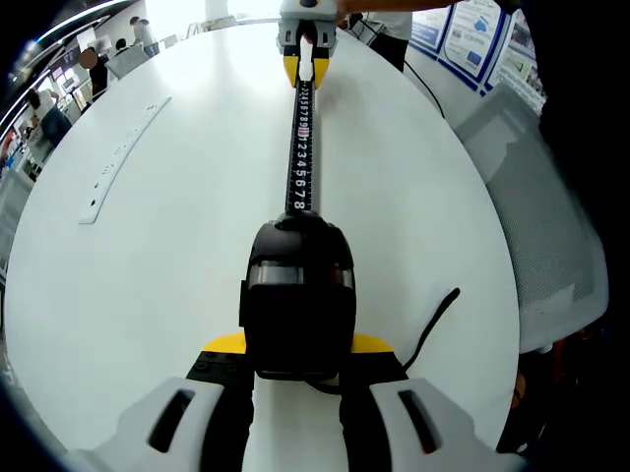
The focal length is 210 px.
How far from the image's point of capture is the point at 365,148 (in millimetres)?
235

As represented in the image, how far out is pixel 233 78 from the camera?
0.318m

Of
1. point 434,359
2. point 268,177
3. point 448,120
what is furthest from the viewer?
point 448,120

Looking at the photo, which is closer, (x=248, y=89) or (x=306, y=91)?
(x=306, y=91)

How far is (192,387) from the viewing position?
0.051m

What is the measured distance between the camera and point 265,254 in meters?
0.081

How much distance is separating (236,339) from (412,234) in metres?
0.181

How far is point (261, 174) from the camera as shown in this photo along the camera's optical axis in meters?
0.203

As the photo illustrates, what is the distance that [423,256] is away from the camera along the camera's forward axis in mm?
180

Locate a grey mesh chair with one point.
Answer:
(536, 226)

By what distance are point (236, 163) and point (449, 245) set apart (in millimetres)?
250

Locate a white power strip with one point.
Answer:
[123, 156]

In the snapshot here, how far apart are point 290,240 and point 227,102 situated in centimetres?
31.6

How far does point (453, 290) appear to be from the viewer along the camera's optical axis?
16.6 cm

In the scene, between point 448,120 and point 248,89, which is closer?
point 248,89

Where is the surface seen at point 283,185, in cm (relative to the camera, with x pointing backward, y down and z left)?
(-19.9, -5.6, 2.3)

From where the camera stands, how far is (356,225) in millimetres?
187

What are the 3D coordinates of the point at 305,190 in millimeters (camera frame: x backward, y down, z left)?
(-178, -45, 0)

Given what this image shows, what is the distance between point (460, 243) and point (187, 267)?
0.282m

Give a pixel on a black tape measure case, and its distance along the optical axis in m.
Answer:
(297, 293), 0.074 m
